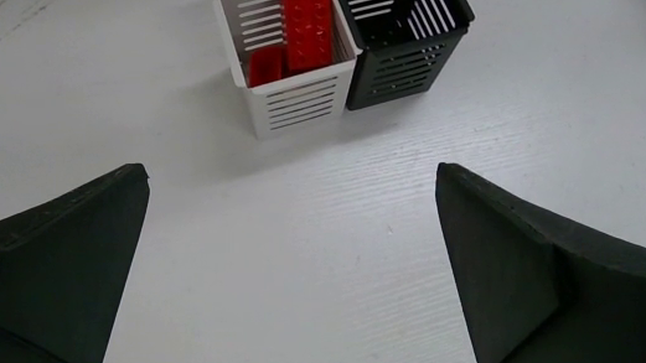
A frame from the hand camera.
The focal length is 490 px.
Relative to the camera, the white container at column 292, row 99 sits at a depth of 345mm.
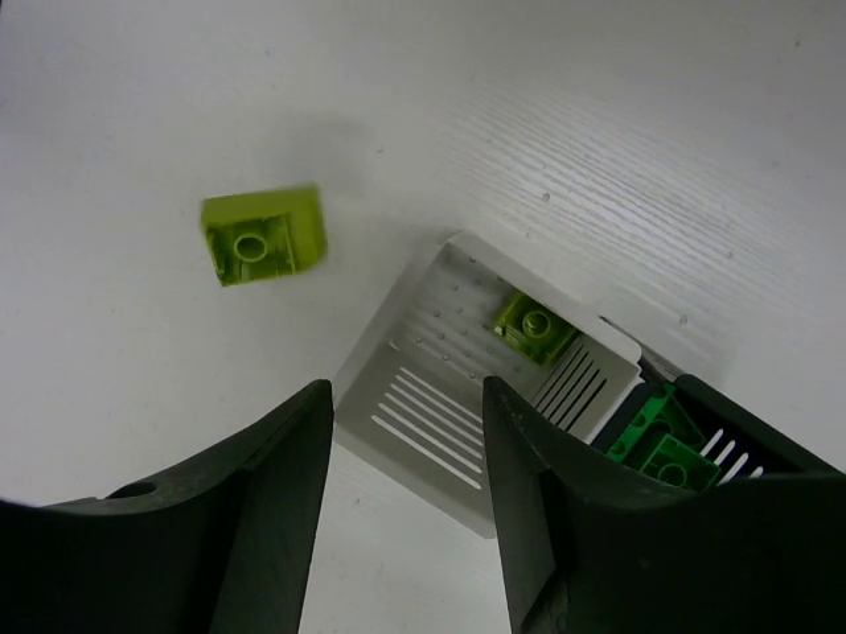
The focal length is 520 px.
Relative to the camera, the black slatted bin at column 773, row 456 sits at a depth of 168mm.
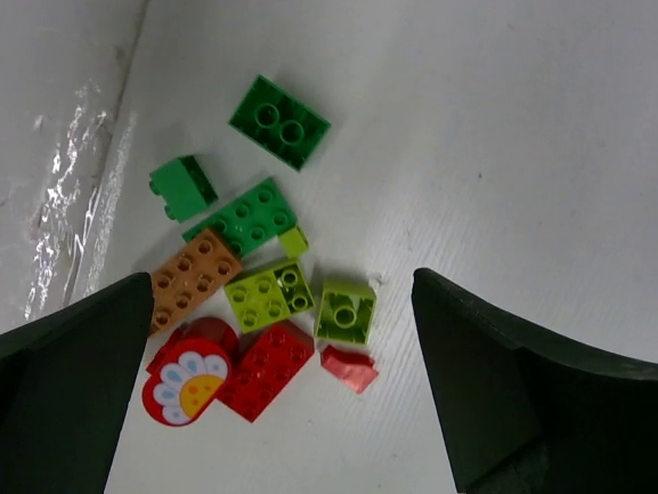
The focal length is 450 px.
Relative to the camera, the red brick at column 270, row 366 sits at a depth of 273mm.
